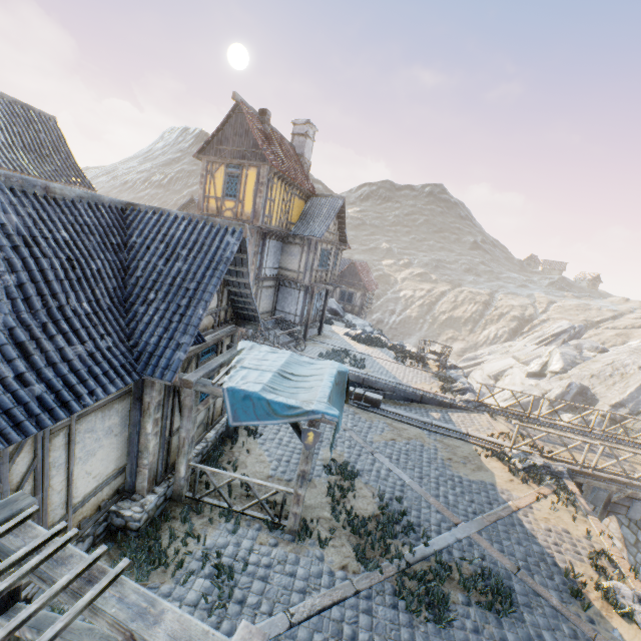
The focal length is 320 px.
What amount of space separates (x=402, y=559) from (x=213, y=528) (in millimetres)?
4110

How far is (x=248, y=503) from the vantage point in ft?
25.5

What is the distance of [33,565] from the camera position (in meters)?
2.77

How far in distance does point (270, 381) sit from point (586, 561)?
9.05 metres

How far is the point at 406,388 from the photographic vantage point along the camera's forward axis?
56.3 ft

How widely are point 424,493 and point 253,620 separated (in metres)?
5.67

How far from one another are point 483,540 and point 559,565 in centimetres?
176

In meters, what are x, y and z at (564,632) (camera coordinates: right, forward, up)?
(4.69, 6.16, -6.00)

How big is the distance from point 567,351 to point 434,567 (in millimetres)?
41422

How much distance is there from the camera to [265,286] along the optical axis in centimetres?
2062

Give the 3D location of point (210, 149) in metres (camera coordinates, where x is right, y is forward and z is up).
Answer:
(-5.98, 17.48, 9.32)

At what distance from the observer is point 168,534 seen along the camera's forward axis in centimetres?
659

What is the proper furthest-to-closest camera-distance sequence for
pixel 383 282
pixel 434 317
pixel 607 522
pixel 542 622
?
pixel 383 282 → pixel 434 317 → pixel 607 522 → pixel 542 622

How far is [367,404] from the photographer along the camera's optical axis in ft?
46.2

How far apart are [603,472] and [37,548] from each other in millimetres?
16656

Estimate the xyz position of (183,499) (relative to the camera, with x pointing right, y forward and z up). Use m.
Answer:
(-3.18, 7.46, -4.16)

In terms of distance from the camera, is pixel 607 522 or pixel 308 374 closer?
pixel 308 374

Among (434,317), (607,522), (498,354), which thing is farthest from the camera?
(434,317)

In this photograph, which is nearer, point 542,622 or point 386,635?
point 386,635

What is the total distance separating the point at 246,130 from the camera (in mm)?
16672

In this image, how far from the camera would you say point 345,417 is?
42.1 feet

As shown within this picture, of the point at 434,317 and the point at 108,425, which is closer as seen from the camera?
the point at 108,425

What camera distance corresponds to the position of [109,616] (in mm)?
2604
